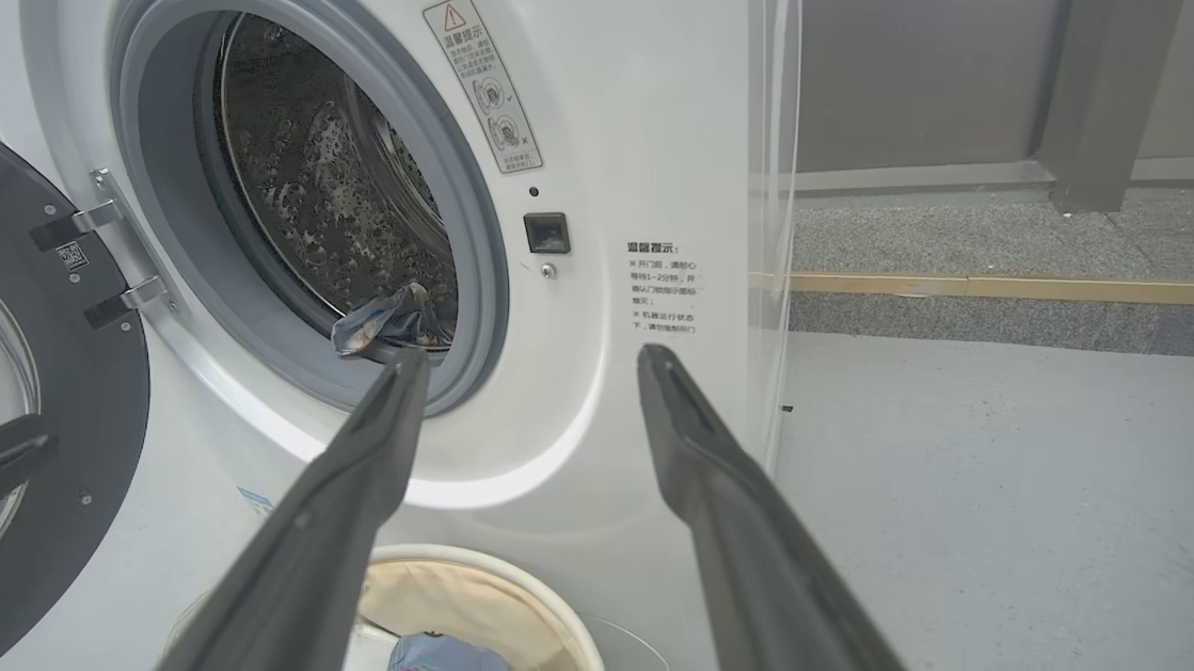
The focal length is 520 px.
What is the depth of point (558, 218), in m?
0.260
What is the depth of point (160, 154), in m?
0.397
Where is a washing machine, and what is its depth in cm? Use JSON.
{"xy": [425, 107], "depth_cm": 26.1}
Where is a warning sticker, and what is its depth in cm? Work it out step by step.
Location: (454, 18)
Edge pixels: (445, 2), (528, 169)
Size in pixels = √((528 - 445)² + (169 - 2)²) = 186 px
Physical size ≈ 8.2 cm
Distance = focal length × physical size / size in pixels = 520 × 8.2 / 186 = 22.9 cm
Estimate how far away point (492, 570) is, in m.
0.406
